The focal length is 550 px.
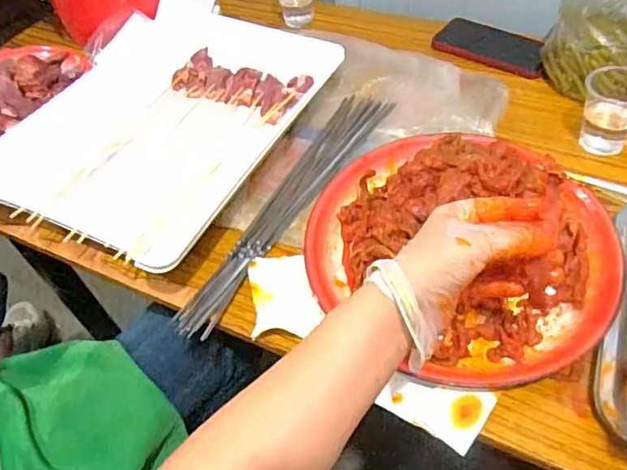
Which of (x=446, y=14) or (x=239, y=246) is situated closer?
(x=239, y=246)

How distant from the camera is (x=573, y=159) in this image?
62.5 cm

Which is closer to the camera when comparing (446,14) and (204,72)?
(204,72)

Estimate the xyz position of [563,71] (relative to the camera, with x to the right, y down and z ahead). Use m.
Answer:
(0.313, -0.205, 0.670)

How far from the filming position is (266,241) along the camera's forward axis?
1.910 ft

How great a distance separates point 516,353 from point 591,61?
1.241 feet

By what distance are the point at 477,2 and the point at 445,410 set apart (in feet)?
2.101

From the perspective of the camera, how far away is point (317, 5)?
85.6 cm

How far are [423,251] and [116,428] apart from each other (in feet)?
1.354

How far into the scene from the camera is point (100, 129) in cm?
65.7

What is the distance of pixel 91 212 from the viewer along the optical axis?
22.89 inches

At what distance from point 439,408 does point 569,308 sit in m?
0.155

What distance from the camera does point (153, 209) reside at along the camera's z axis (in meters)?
0.599

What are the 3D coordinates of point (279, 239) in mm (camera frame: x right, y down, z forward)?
(-36, 4, 585)

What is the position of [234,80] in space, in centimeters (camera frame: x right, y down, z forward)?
(-10.4, -20.3, 71.7)

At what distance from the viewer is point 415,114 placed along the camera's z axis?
676 mm

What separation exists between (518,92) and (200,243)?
1.447 feet

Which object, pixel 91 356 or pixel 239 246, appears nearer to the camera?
pixel 239 246

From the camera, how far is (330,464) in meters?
0.329

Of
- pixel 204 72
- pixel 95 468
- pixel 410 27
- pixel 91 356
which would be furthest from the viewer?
pixel 410 27

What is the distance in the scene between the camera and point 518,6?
0.793 meters

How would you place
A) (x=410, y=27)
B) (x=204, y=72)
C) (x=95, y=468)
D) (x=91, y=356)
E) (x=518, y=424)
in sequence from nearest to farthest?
(x=518, y=424)
(x=95, y=468)
(x=91, y=356)
(x=204, y=72)
(x=410, y=27)

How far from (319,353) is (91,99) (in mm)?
503
